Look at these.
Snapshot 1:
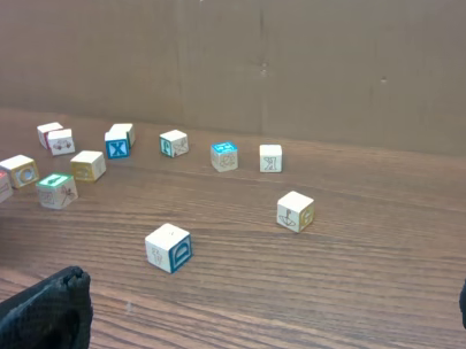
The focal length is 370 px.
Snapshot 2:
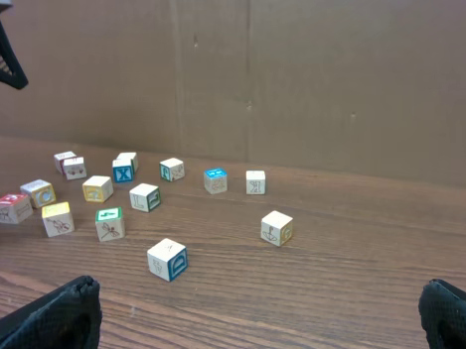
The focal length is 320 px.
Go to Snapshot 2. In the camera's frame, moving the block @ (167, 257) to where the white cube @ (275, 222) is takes 12 cm to the right, 3 cm up and 6 cm forward.
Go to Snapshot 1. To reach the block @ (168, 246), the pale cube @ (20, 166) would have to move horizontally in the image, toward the right.
